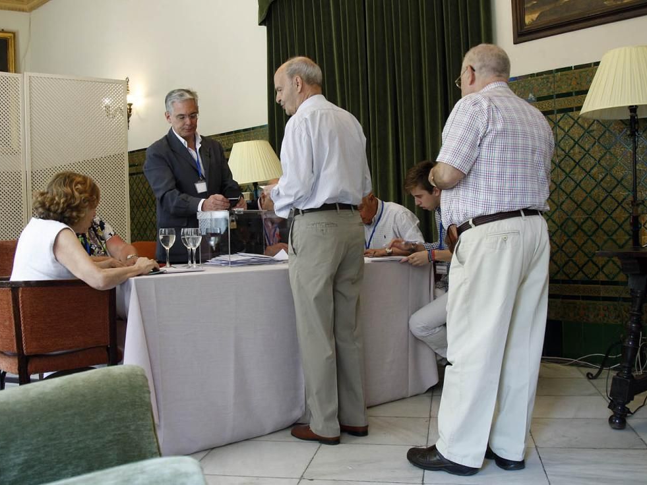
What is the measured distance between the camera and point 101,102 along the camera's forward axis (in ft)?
19.7

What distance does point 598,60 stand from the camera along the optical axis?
4363mm

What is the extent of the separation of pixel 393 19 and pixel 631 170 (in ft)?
6.90

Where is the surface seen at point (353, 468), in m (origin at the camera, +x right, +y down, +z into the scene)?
(0.12, 0.89, 2.66)

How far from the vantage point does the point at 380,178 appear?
209 inches

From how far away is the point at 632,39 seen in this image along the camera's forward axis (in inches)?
167

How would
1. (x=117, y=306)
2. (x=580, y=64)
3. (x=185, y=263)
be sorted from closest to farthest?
(x=117, y=306), (x=185, y=263), (x=580, y=64)

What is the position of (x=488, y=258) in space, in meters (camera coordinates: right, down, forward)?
(0.60, 0.06, 2.48)

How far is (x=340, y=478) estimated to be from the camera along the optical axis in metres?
2.55

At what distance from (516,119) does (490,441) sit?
1.25 meters

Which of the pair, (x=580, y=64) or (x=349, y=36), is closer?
(x=580, y=64)

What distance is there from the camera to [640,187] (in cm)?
428

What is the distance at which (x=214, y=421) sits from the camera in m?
2.88

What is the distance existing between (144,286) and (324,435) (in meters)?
1.02

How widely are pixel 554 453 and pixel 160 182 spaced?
99.0 inches

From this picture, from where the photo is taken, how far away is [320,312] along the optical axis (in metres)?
2.89

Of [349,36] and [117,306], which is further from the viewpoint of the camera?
[349,36]

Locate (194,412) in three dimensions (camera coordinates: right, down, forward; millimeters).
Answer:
(-541, 713, 2817)

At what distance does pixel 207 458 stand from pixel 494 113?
70.7 inches

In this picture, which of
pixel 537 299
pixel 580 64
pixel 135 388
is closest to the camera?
pixel 135 388

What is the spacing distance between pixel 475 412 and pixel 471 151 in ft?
3.17

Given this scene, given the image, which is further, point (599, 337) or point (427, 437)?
point (599, 337)

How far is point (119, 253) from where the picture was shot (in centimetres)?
354
